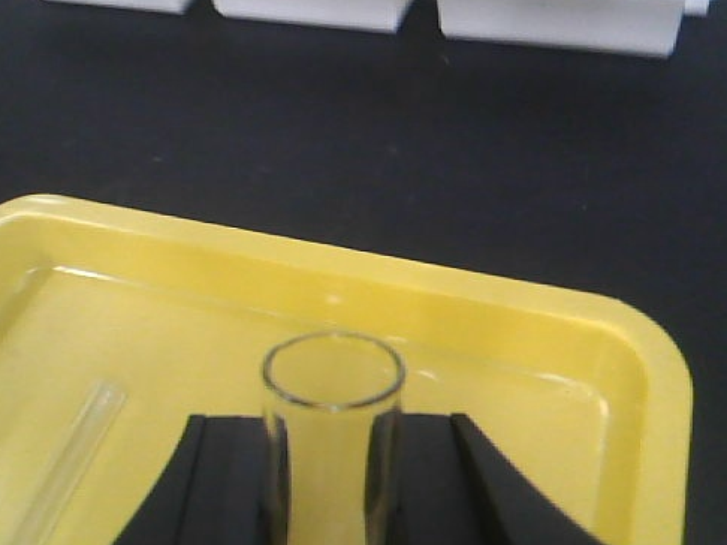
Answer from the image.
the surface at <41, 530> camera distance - 293 mm
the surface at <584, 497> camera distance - 273 mm
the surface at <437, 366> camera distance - 313 mm
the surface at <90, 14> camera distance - 545 mm
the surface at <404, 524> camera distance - 94 mm
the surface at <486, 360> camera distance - 309 mm
